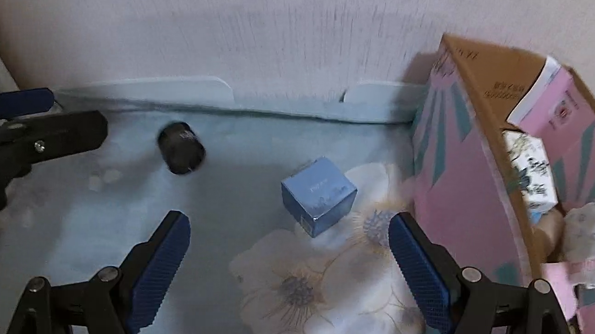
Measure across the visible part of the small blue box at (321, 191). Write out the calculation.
True span ≈ 4.6 cm
Edges: (292, 215), (344, 174)
Span in the image = √((344 − 292)² + (215 − 174)²) = 66 px
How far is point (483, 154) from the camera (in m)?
0.118
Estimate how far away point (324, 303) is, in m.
0.159
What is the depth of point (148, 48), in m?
0.232
